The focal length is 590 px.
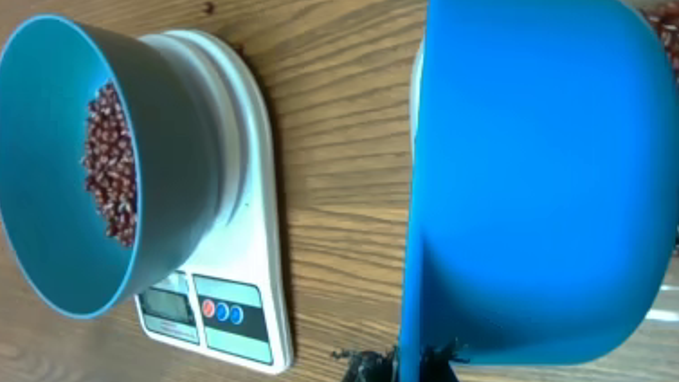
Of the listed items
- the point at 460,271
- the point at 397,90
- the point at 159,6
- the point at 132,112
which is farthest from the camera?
the point at 159,6

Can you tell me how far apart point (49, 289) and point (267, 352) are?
0.135 meters

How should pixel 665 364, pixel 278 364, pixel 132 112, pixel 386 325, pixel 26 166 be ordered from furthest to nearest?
pixel 26 166, pixel 278 364, pixel 386 325, pixel 132 112, pixel 665 364

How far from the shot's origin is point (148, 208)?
293mm

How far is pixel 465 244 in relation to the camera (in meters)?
0.097

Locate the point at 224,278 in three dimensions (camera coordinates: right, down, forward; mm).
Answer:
(-72, 56, 391)

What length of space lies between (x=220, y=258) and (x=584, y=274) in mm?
315

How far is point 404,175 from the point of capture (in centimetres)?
31.5

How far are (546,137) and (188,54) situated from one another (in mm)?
296

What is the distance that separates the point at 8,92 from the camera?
15.06 inches

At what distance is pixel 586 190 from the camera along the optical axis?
0.096 m

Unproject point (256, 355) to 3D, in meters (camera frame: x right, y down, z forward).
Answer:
(-0.051, 0.105, 0.389)

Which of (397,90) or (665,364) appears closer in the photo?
(665,364)

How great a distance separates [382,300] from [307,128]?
0.111 m

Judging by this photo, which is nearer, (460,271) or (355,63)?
(460,271)

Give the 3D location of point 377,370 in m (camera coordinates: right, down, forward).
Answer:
(0.006, 0.025, 0.084)

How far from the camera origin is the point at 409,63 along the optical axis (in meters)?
0.303

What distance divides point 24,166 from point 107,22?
14.3 cm

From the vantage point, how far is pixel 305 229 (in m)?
0.369

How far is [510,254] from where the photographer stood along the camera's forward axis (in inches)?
3.84

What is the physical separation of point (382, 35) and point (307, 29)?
0.182ft

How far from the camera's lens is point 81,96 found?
40.4 centimetres

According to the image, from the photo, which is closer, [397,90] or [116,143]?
[397,90]
